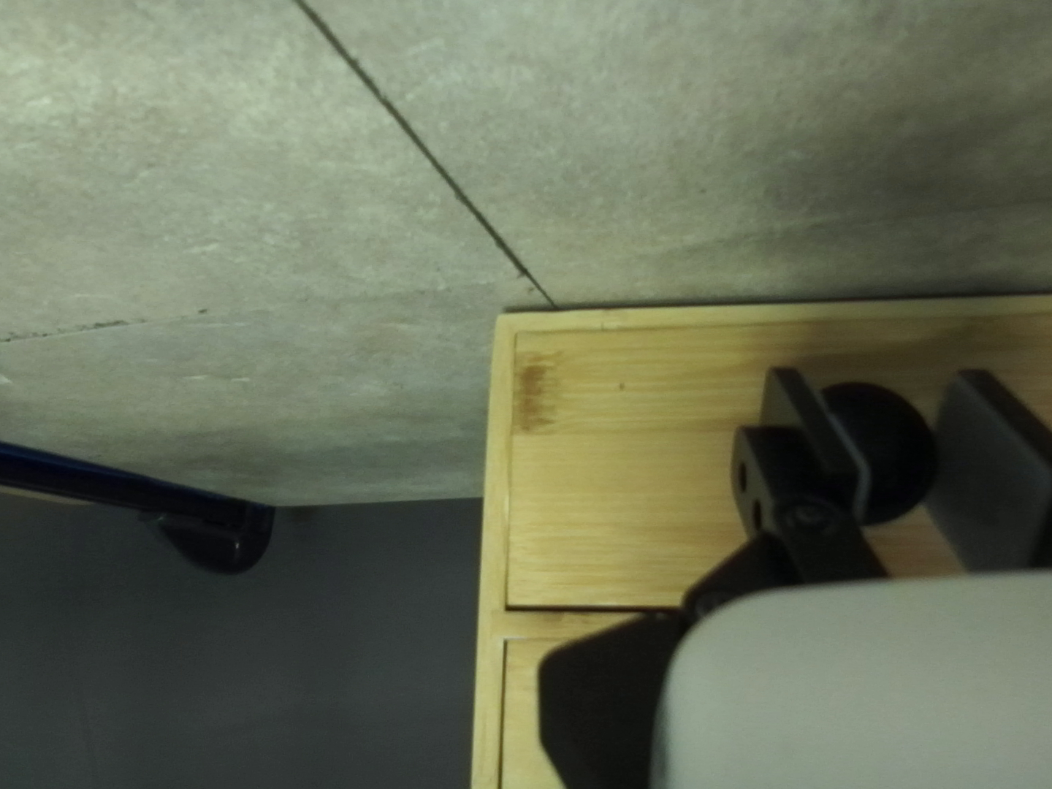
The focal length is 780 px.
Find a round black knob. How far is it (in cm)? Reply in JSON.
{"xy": [887, 440], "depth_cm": 15.8}
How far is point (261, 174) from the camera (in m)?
0.15
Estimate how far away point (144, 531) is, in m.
0.62
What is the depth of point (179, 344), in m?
0.24
